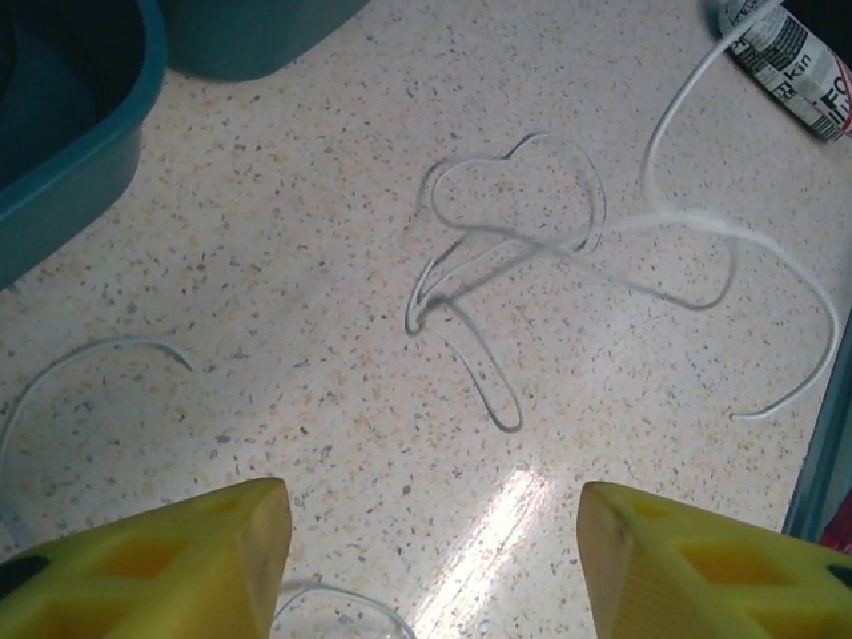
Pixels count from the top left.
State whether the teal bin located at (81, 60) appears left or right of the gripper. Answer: left
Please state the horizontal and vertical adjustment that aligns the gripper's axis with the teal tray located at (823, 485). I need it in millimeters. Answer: right 240 mm / down 162 mm
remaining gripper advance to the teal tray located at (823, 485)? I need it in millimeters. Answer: 172 mm
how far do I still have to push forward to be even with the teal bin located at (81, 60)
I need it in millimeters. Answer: 146 mm
